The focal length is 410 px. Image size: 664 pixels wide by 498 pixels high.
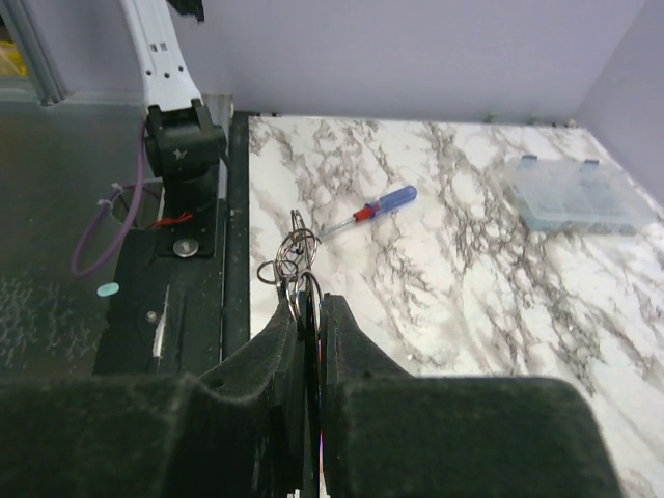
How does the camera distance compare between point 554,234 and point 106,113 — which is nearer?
point 554,234

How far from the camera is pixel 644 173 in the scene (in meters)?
0.749

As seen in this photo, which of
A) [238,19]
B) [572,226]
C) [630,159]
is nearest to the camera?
[572,226]

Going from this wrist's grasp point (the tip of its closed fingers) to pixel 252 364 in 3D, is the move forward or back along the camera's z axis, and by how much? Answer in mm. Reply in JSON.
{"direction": "back", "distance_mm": 65}

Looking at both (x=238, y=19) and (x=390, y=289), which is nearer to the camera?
(x=390, y=289)

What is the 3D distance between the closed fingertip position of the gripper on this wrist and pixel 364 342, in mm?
54

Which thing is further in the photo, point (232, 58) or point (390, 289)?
point (232, 58)

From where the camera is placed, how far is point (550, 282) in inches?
21.98

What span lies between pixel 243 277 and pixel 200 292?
5.4 cm

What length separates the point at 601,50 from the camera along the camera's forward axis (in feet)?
2.604

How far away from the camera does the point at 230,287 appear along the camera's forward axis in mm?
494

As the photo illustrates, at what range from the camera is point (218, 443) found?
4.5cm

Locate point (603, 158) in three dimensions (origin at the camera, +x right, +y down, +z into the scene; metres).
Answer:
(0.527, -0.184, 0.791)

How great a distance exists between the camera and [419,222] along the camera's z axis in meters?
0.605

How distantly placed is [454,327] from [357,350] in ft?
1.409

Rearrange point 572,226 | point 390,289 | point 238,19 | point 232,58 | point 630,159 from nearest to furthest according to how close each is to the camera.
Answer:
point 390,289, point 572,226, point 238,19, point 232,58, point 630,159

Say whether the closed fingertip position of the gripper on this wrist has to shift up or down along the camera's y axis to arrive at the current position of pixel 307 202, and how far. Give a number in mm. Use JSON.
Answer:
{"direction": "up", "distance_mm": 92}

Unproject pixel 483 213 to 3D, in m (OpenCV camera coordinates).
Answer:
(0.234, -0.061, 0.637)

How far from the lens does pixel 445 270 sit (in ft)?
1.802

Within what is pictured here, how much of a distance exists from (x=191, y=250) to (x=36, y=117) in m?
0.402

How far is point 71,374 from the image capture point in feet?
1.314

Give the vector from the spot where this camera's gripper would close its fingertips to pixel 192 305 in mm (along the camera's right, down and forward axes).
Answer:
(-159, 42, 320)

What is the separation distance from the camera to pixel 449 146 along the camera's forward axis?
74.4cm

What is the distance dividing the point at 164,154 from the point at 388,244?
0.306 meters

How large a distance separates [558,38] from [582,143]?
0.680 ft

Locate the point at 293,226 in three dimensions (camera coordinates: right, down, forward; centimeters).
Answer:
(-5.7, -3.4, 54.8)

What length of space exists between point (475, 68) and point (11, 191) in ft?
2.630
